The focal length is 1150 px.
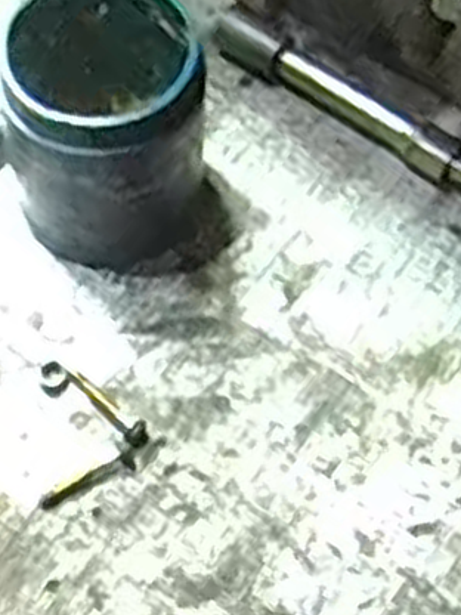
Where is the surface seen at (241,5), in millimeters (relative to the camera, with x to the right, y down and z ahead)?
(5, -158, 629)

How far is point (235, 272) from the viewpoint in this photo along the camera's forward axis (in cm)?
56.5

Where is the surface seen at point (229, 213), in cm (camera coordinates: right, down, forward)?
(-0.1, -4.6, 58.3)

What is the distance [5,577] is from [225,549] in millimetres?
97

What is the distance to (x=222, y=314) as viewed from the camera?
0.553m

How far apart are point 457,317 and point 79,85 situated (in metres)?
0.208

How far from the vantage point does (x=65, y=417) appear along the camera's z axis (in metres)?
0.522

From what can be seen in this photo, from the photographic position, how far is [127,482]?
0.507m

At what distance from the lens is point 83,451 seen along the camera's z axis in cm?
51.2

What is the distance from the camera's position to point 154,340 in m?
0.544

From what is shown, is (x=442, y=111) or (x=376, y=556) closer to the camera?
(x=376, y=556)

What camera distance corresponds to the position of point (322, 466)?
1.690 ft

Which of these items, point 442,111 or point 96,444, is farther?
point 442,111

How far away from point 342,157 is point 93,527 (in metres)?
0.233

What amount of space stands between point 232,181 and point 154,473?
0.544ft

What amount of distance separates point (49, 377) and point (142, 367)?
0.144 ft

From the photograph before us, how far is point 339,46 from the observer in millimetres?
632

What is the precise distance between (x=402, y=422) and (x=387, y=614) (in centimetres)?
9.2

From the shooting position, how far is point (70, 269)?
561 millimetres

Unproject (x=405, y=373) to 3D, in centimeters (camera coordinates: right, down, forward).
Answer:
(8.1, 3.1, 54.2)
